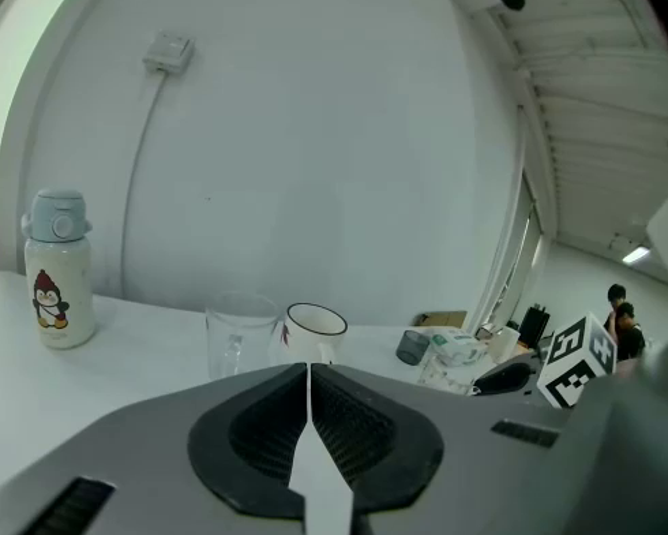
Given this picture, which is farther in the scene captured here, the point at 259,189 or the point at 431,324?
the point at 431,324

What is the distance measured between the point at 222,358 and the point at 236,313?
0.058m

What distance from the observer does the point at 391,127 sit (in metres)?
0.561

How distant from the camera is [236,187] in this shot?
397 millimetres

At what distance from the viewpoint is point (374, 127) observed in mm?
529

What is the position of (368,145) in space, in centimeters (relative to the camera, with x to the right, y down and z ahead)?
(10.6, -34.4, 53.5)

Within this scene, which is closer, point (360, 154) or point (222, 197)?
point (222, 197)

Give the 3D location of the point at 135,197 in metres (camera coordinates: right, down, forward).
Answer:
(-0.399, -0.147, 0.292)

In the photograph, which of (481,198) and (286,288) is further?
(481,198)

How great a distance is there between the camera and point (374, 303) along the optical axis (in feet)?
2.379

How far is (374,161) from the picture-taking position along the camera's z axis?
0.560 meters

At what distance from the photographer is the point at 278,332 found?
364 mm

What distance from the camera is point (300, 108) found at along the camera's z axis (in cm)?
41.3

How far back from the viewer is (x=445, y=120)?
2.248 feet

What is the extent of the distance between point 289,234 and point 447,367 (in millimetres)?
467

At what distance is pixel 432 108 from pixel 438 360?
2.722 ft

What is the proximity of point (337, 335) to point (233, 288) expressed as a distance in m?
0.335

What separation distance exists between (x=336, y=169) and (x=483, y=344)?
0.581 m

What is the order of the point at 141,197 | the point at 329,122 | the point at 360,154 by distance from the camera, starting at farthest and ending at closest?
the point at 360,154
the point at 329,122
the point at 141,197

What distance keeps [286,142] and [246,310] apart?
1.292ft

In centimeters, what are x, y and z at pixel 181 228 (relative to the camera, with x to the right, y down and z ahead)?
(-32.1, -8.4, 36.1)

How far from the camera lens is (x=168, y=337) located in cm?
23.3

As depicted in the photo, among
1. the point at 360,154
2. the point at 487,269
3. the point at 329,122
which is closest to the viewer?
the point at 329,122
